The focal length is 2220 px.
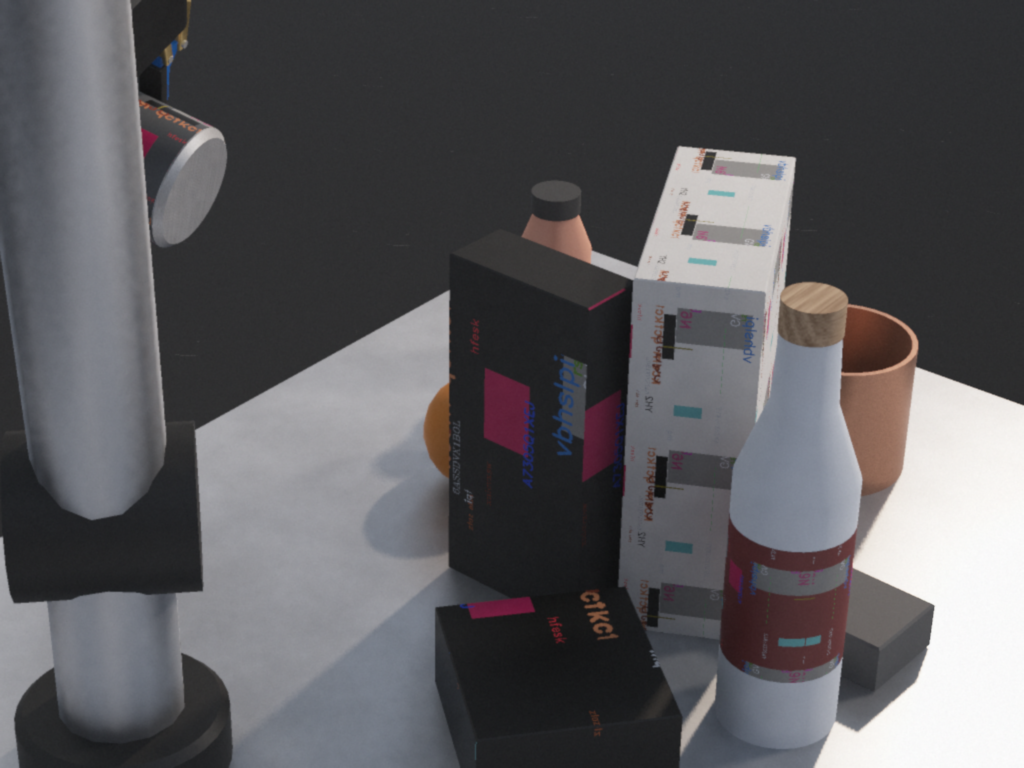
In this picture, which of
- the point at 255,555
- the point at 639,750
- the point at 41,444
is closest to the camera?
the point at 41,444

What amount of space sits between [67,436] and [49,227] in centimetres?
11.0

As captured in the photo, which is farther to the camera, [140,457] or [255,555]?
[255,555]

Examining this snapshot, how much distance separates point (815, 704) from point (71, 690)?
351mm

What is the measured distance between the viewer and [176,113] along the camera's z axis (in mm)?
1250

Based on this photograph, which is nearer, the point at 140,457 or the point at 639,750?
the point at 140,457

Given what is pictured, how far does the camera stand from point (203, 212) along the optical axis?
128.4 cm

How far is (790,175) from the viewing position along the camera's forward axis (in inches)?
45.89

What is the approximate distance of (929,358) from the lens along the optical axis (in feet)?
8.932

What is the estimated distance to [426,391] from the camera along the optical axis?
1371mm

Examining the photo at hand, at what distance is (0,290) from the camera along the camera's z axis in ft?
9.311

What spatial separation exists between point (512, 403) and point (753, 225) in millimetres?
150

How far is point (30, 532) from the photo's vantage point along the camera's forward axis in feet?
3.115

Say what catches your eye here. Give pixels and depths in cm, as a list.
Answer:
- bottle (791,538): 101.7 cm

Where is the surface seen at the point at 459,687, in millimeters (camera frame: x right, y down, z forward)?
(-25, 142, 1040)

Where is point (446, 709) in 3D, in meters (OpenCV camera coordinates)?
(-0.032, 0.159, 1.088)

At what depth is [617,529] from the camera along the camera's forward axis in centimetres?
115.4

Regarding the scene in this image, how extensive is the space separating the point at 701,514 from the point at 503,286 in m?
0.153
